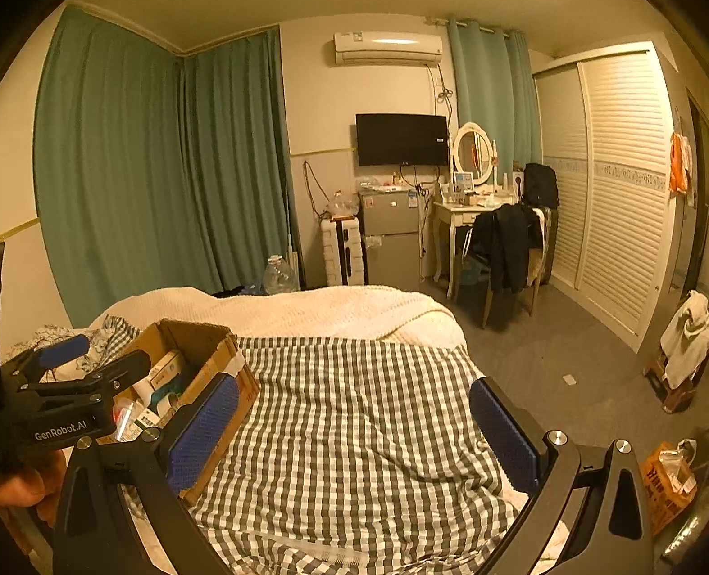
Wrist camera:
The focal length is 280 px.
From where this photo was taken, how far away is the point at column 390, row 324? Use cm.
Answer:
Looks like 63.1 centimeters.
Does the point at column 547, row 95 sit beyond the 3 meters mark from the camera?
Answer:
No
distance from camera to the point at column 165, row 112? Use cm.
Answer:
152.4 centimeters from the camera.
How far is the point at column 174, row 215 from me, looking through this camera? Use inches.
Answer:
The point at column 174, row 215 sits about 72.6 inches away.
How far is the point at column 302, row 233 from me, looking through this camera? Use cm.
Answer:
229.4 centimeters, roughly.
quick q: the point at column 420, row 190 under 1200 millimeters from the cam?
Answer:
No
